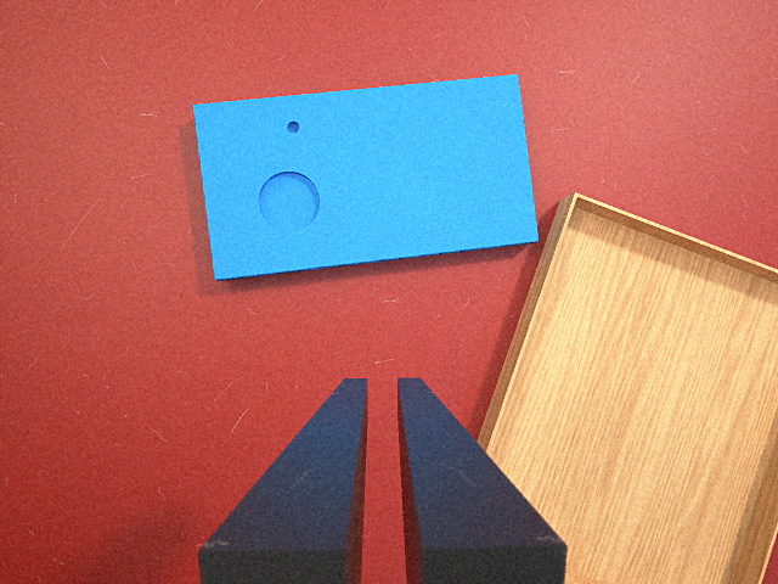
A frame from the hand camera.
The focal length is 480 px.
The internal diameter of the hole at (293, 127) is 6 millimetres.
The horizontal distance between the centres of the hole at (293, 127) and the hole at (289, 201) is 38 millimetres.
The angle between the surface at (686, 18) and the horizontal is 0°.
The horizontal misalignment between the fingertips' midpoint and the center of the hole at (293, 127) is 123 millimetres.
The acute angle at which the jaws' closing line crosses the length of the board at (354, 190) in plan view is 7°.
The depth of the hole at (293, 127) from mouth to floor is 4 millimetres.
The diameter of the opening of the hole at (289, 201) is 31 millimetres.
